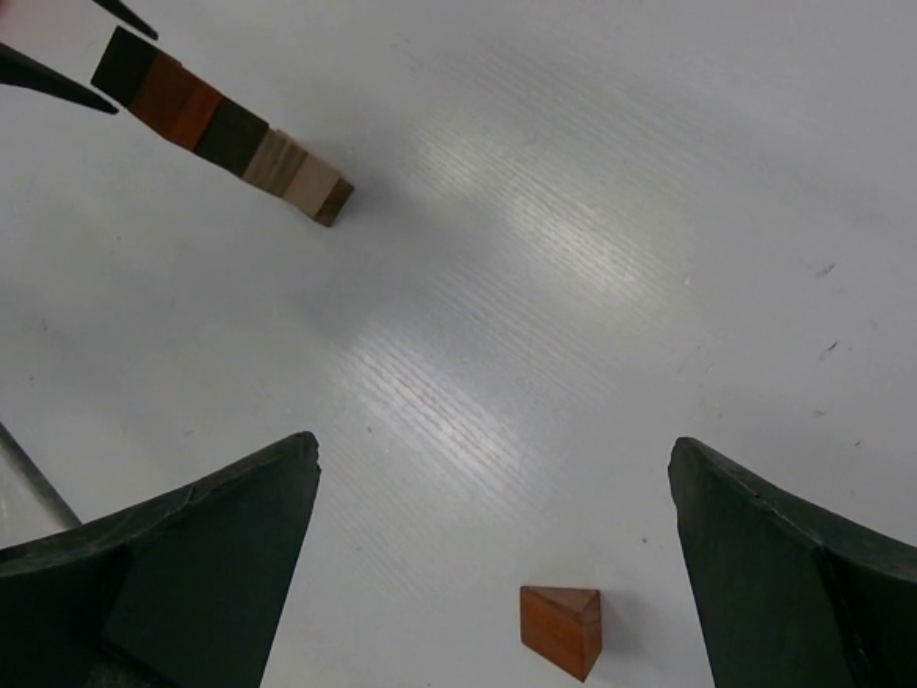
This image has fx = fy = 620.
If this image were shown on a transparent display and viewed from its back, is the reddish-brown block @ (558, 618) to the right or left of the dark brown block @ (231, 140)?

left

Which way should the gripper drift, left or right, to bump into the dark brown block @ (231, 140)?

left

